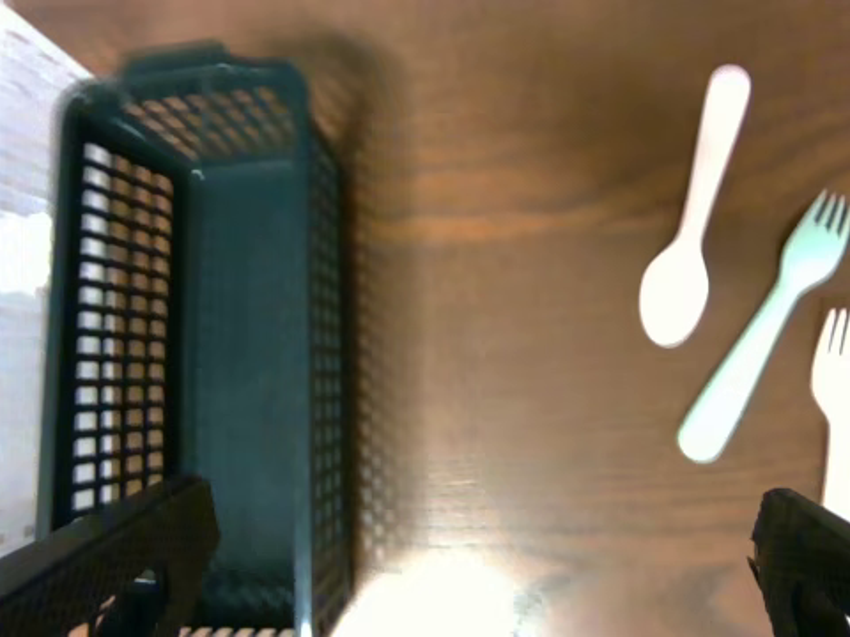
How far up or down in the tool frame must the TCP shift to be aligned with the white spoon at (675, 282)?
Down 3.9 centimeters.
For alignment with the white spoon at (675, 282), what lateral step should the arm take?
Right 10.2 centimeters.
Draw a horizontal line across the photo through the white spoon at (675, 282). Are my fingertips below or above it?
Below.
